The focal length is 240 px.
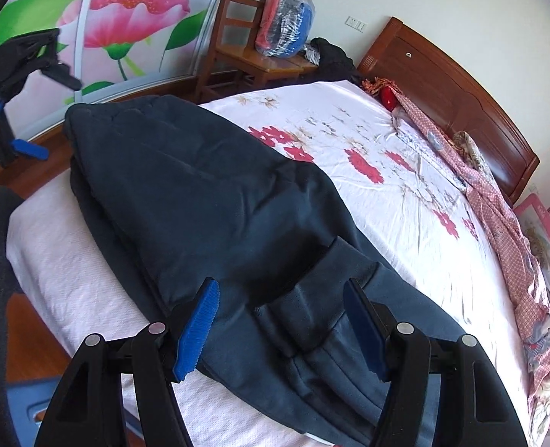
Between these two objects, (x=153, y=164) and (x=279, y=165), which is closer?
(x=153, y=164)

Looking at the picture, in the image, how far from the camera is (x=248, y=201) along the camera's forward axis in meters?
0.223

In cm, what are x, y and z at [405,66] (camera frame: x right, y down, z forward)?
(96.7, -118.1, 127.1)

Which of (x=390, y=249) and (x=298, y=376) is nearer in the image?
(x=298, y=376)

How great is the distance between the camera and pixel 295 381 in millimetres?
160

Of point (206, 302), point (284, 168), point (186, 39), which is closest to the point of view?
point (206, 302)

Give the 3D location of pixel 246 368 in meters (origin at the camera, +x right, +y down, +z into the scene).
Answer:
(-0.023, 0.112, 0.156)

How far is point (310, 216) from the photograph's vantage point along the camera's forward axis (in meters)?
0.255

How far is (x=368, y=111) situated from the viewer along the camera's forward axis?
86.8cm

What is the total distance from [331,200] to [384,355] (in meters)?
0.224

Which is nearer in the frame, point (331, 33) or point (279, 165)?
point (279, 165)

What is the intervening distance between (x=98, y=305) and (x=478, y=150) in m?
1.821

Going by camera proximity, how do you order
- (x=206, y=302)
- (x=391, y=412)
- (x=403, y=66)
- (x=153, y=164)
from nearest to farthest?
(x=391, y=412), (x=206, y=302), (x=153, y=164), (x=403, y=66)

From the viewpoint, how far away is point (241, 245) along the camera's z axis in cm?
19.7

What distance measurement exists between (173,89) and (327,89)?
963 millimetres

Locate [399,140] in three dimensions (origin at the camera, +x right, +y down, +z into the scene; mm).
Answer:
(488, -328, 795)

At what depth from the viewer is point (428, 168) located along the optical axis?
0.760m

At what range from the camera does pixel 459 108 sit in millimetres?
1234

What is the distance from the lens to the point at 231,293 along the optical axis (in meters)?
0.182

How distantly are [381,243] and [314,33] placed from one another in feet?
6.452

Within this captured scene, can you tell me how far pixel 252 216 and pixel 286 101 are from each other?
439 millimetres

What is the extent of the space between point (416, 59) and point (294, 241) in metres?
1.891

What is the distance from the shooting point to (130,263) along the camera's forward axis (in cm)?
16.3
